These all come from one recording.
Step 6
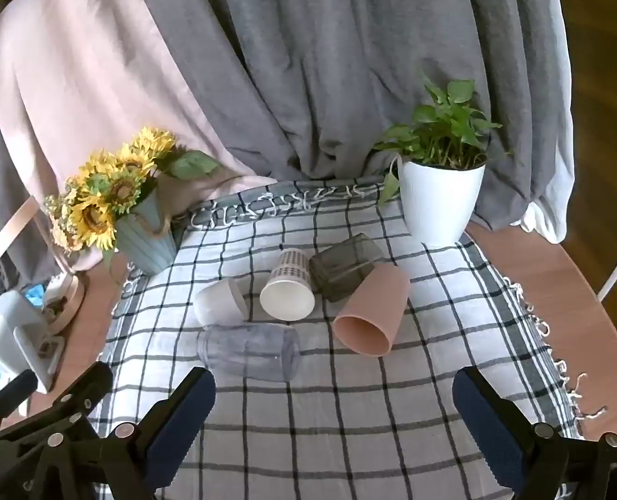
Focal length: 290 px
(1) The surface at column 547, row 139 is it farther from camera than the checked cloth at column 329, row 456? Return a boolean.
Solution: True
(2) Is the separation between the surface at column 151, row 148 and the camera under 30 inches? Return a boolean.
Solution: True
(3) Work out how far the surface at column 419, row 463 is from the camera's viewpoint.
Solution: 8.8 inches.
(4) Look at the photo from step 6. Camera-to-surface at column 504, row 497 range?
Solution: 6.3 inches.
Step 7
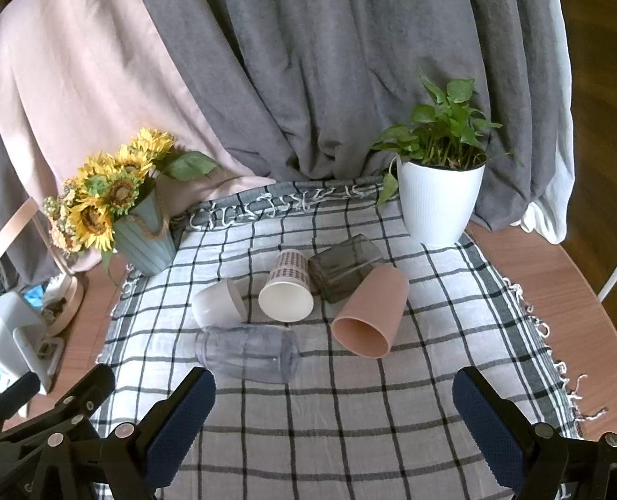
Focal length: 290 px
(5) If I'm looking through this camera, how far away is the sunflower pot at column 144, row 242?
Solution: 19.3 inches.
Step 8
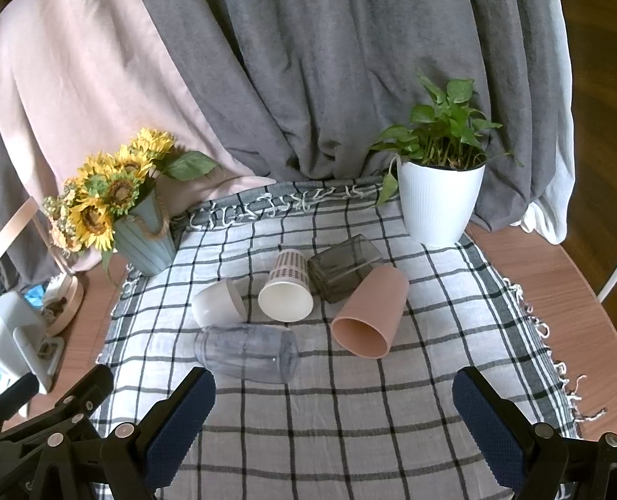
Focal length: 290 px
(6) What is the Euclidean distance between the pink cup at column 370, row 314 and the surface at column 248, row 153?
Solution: 18.6 inches.
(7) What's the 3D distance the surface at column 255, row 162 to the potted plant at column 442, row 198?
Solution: 16.4 inches.
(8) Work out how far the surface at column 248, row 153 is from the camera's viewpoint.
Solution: 24.3 inches.
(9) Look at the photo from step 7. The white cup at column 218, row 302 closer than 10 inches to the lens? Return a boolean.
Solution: False
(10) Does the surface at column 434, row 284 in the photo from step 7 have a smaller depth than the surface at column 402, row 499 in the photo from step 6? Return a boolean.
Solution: False
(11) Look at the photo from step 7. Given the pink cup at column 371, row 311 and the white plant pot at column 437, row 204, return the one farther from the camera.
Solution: The white plant pot.
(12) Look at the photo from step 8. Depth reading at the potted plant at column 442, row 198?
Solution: 15.1 inches.
